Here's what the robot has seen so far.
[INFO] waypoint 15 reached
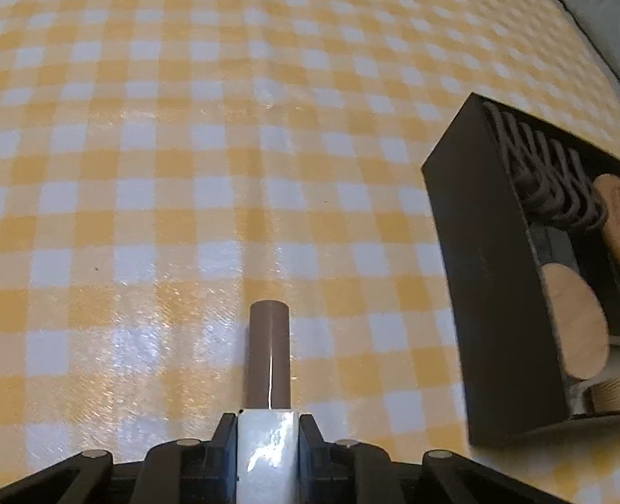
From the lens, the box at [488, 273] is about 19.5 cm away.
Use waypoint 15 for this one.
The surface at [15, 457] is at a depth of 12.2 cm.
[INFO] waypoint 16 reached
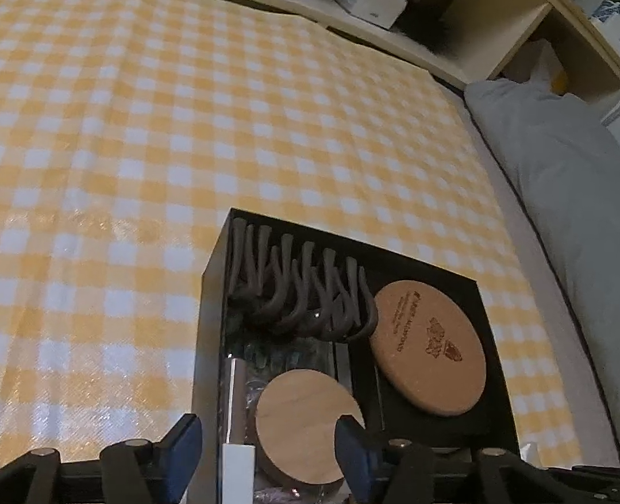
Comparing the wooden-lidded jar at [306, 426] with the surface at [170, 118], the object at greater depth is the surface at [170, 118].
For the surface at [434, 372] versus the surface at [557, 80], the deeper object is the surface at [557, 80].
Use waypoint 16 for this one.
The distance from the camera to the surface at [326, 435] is 21.8 cm.
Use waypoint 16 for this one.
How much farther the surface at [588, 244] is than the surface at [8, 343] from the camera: 32.1 cm.
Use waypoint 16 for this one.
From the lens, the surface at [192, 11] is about 48.0 cm away.
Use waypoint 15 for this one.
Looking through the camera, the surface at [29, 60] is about 21.0 cm away.
